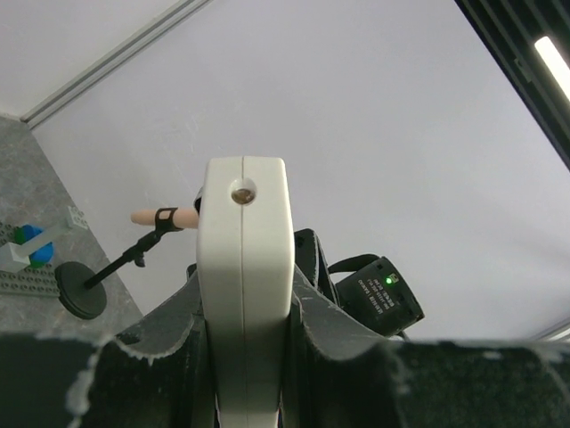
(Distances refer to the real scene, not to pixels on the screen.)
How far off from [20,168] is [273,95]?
544 millimetres

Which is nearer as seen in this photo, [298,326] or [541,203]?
[298,326]

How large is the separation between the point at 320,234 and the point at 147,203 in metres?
0.40

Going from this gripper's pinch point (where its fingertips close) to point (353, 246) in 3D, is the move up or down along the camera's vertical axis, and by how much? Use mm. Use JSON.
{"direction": "down", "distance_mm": 51}

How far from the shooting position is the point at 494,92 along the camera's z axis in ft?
2.74

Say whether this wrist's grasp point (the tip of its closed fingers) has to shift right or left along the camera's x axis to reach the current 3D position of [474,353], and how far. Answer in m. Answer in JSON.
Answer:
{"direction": "right", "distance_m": 0.031}

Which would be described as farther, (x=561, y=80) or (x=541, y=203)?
(x=561, y=80)

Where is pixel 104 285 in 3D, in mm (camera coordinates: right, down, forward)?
(-374, 148, 763)

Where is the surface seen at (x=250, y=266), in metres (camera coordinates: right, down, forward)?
(-0.007, 0.011, 0.078)

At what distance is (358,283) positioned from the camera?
306 millimetres

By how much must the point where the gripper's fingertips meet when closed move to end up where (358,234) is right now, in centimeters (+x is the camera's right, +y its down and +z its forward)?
(17.2, 2.6, 70.5)

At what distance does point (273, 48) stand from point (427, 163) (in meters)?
0.42

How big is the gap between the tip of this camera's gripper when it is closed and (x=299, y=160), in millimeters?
720

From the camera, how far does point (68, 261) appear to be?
671mm

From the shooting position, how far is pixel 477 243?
0.84 meters

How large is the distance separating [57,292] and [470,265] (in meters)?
0.81

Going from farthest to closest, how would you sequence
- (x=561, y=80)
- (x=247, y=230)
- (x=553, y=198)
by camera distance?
(x=561, y=80), (x=553, y=198), (x=247, y=230)

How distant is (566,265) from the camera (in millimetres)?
840

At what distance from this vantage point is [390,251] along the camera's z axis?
85.1 centimetres

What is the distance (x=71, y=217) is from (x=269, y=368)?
52.5 centimetres

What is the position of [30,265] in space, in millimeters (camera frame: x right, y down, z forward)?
(-408, 82, 580)

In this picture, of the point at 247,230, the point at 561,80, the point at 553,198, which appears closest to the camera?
the point at 247,230

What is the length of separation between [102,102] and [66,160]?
0.16 meters

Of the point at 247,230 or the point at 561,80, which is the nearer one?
the point at 247,230

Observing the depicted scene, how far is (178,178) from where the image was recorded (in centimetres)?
86.3

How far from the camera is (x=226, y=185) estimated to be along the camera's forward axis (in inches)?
3.49

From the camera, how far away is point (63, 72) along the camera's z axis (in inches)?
31.50
